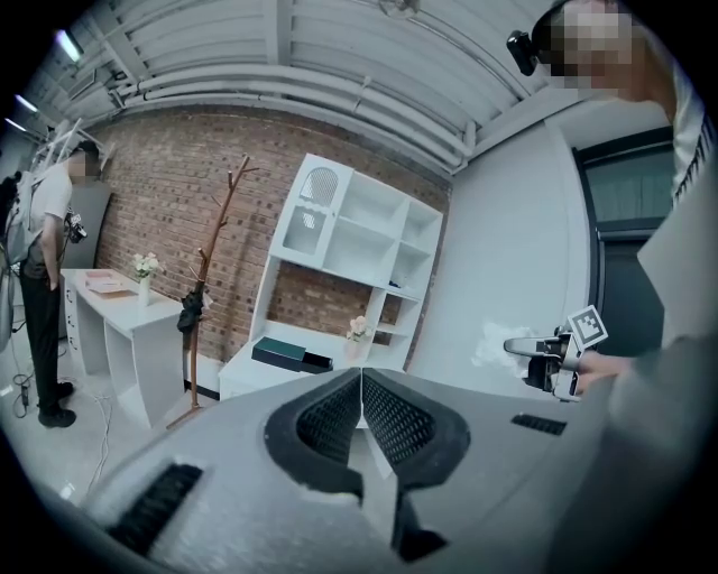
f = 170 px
Seen from the camera, the spot at (487,296) lies at a depth of 995 mm.
The box near (283,357) sits 718 mm from the camera.
The depth of the spot at (517,288) is 807 mm.
